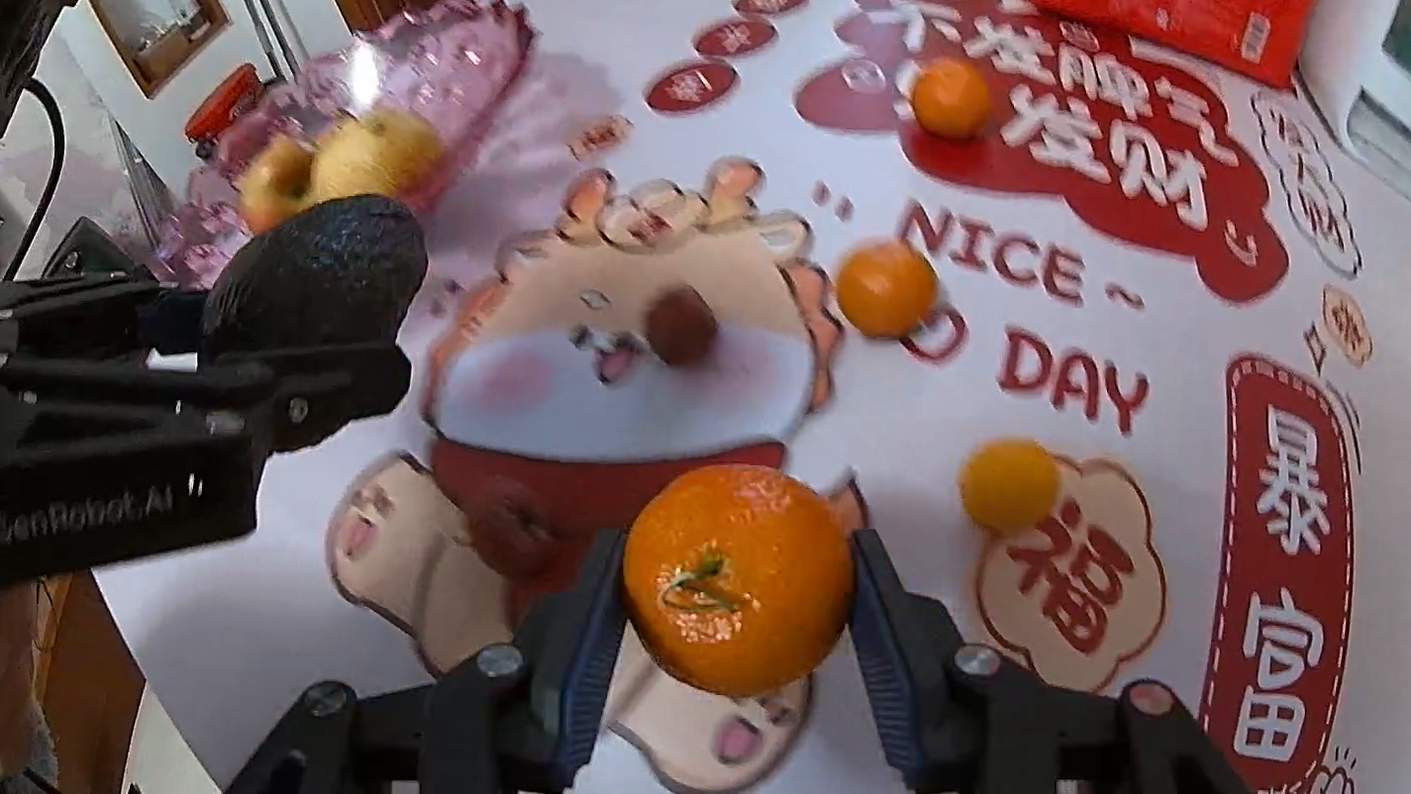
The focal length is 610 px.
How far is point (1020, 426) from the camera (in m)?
0.214
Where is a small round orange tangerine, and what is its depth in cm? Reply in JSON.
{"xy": [736, 560], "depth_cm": 9.4}
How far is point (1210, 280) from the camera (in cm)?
24.0
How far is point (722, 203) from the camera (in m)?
0.282
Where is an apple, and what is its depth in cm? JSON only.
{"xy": [274, 185], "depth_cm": 25.0}
